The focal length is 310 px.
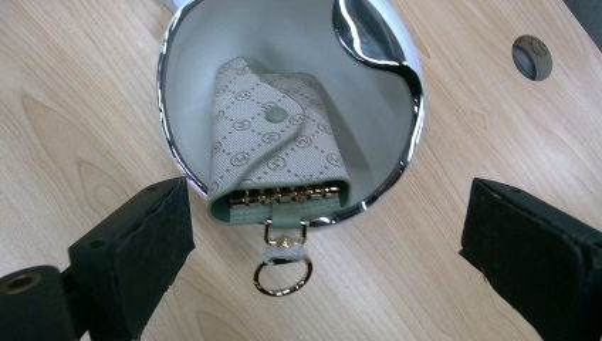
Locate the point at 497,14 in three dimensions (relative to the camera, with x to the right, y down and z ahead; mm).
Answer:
(196, -155, 305)

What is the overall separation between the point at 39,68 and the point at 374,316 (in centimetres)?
29.1

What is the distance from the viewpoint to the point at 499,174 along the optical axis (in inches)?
10.82

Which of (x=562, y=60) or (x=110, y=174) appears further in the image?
(x=562, y=60)

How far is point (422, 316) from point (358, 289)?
0.188 ft

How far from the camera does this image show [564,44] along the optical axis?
31.9 centimetres

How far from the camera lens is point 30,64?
0.204 meters

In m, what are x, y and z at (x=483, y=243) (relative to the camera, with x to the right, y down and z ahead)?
(0.049, 0.020, 0.083)

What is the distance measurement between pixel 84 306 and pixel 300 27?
0.578ft

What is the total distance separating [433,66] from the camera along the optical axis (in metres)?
0.278

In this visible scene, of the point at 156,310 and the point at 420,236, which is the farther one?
the point at 420,236

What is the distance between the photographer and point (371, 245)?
9.35 inches

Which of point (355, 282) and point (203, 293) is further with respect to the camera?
point (355, 282)

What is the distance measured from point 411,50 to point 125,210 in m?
0.123

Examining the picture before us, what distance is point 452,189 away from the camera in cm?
26.1

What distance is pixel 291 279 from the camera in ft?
0.721

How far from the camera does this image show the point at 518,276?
2.84 inches
